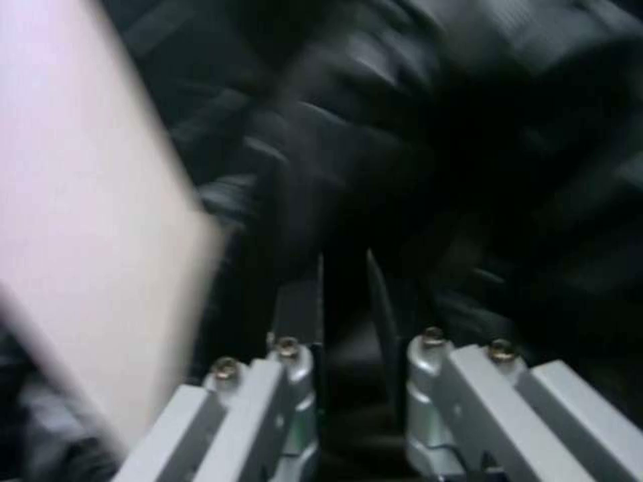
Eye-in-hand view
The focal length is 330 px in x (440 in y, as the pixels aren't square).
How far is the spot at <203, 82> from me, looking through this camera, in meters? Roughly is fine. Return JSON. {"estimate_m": 0.35}
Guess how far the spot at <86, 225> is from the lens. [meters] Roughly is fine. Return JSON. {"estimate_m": 0.50}
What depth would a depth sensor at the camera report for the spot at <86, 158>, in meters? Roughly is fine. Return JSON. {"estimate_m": 0.46}
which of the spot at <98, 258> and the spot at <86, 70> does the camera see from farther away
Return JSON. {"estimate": "spot at <98, 258>"}
